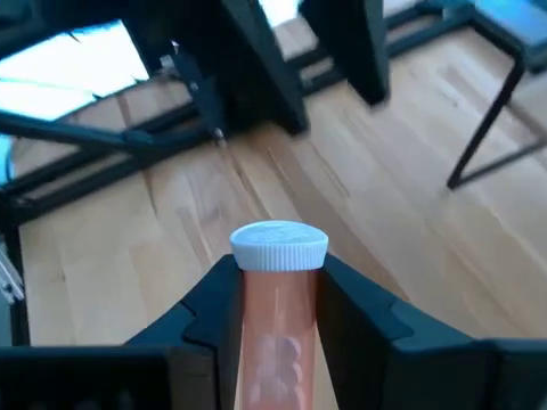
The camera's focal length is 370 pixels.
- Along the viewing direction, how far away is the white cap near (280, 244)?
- 3.6 inches or so.
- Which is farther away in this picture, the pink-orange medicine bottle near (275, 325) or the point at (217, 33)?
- The point at (217, 33) is the farther one.
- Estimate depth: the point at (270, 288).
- 3.6 inches from the camera.
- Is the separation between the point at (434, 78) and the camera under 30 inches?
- yep
